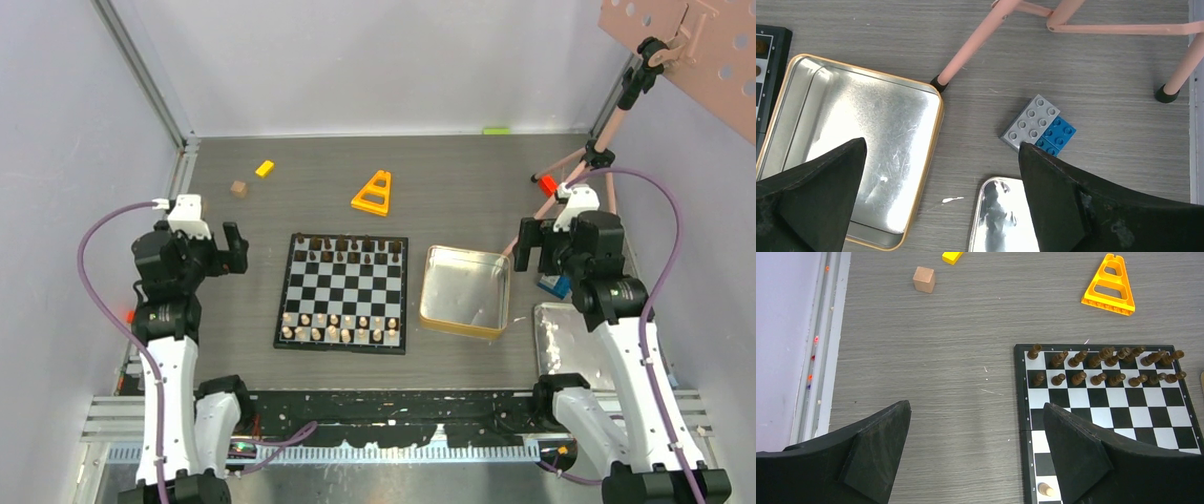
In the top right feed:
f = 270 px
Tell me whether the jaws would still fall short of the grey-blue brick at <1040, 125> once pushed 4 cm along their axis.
yes
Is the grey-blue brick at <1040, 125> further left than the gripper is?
no
